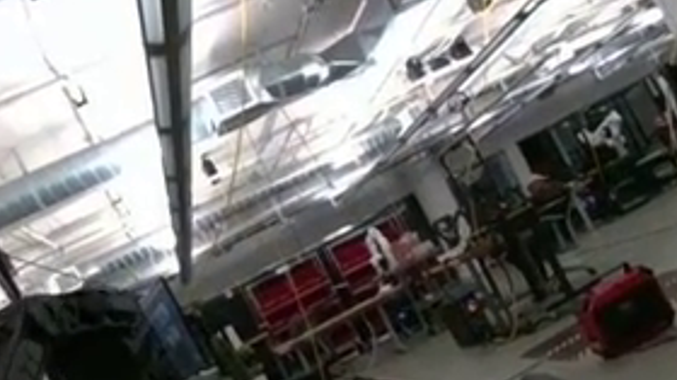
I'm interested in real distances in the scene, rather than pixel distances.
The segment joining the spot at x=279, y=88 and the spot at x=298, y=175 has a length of 63 centimeters.
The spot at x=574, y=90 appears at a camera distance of 571 centimeters.
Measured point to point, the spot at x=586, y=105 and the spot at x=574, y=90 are 13 centimeters apart.
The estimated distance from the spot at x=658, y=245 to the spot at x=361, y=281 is 201 centimeters.
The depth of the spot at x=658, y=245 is 529 centimeters.
